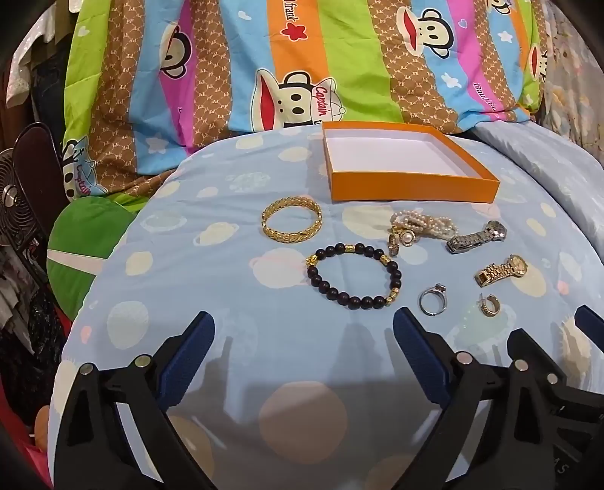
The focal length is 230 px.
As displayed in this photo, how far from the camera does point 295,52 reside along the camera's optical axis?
41.4 cm

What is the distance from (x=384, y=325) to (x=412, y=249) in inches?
2.96

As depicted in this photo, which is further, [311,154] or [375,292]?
[311,154]

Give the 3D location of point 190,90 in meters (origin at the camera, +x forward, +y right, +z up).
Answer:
(0.473, -0.299, 0.418)

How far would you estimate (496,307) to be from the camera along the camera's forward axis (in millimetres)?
123

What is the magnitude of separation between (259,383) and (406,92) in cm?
63.1

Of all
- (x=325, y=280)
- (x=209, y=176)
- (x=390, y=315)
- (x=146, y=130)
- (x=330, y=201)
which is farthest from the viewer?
(x=146, y=130)

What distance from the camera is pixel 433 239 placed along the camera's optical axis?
0.18 meters

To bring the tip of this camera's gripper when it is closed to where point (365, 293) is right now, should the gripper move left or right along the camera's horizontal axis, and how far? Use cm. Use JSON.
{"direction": "right", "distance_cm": 4.4}

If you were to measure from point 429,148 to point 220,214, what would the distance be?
0.35 metres

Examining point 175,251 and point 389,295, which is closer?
point 389,295

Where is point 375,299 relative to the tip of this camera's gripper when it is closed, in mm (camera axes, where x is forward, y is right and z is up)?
(13, 48, -1)

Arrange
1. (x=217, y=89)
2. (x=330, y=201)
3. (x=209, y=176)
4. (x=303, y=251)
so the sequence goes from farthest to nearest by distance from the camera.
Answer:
(x=217, y=89) > (x=209, y=176) > (x=330, y=201) > (x=303, y=251)

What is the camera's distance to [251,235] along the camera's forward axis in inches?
8.21

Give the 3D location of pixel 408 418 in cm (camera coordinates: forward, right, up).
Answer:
(9.0, 5.8, -9.4)

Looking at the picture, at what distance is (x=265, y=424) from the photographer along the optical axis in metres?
0.10

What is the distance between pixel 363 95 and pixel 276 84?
0.20 metres

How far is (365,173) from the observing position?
0.21 metres

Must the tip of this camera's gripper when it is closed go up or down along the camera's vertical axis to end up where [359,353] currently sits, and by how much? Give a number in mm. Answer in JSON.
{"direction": "down", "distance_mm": 29}

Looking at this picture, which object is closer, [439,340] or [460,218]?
[439,340]

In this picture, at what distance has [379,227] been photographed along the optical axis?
0.20 metres

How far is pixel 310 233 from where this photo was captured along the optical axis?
19.8 centimetres

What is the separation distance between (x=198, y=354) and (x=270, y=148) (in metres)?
0.34

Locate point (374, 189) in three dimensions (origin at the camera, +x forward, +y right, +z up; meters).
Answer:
(0.219, 0.073, 0.056)

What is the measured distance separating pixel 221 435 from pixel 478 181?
0.32m

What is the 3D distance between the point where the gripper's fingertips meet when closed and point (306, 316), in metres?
0.02

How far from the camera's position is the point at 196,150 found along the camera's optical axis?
519 mm
